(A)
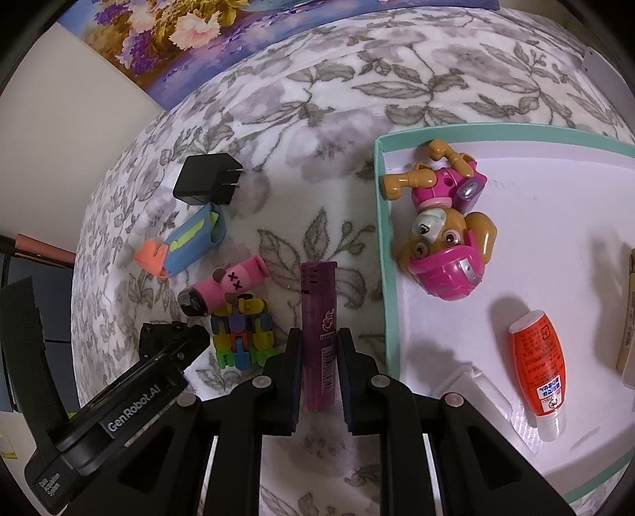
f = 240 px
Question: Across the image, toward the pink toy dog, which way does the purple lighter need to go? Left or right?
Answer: Right.

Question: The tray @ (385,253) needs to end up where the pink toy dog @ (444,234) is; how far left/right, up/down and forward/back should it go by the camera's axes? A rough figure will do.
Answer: 2 cm right / 1 cm up / 2 cm back.

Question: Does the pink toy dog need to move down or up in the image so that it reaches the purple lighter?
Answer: Down.

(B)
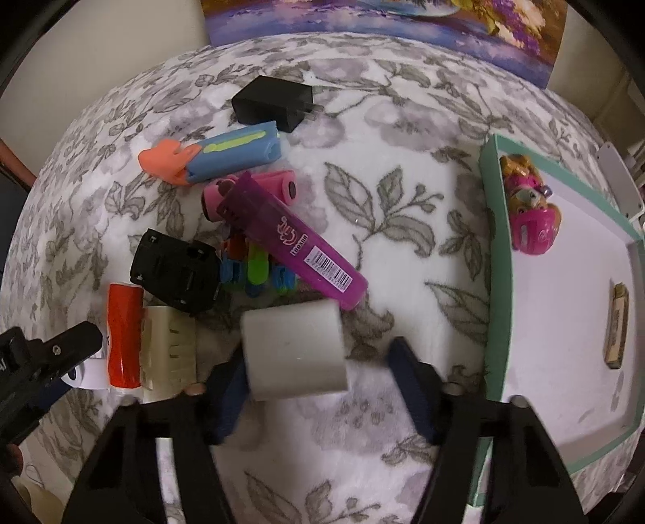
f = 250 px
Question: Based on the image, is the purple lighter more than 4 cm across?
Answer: No.

